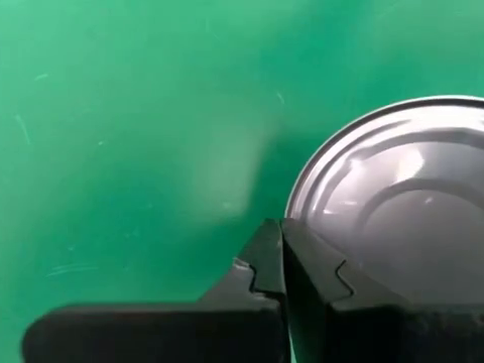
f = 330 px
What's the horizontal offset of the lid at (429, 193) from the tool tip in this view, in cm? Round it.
Probably 6 centimetres right.
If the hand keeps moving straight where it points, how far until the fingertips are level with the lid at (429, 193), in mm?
About 15 millimetres along the axis.
